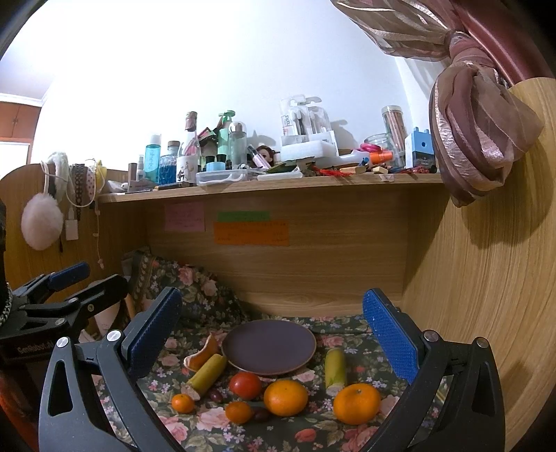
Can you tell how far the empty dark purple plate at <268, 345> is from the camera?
41.1 centimetres
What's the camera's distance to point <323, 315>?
54.1 centimetres
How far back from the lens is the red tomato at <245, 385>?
25.7 centimetres
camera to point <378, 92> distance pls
45.5 centimetres
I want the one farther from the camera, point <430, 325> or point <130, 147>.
Point <130, 147>
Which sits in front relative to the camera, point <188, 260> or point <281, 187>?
Point <281, 187>
